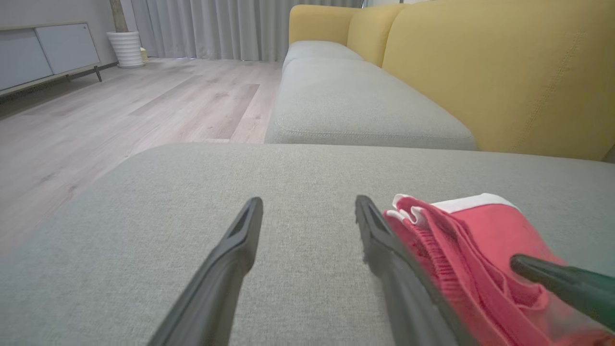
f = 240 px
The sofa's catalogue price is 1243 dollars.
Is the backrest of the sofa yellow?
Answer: Yes, it is
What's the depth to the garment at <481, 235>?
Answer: 18.9 centimeters.
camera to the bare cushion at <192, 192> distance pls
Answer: 29.2 centimeters.
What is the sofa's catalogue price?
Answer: 1243 dollars
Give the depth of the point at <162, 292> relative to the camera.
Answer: 18.7 centimeters.
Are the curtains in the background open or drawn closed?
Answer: Drawn closed
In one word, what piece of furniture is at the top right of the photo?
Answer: Sofa
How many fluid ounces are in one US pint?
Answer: 16 fluid ounces
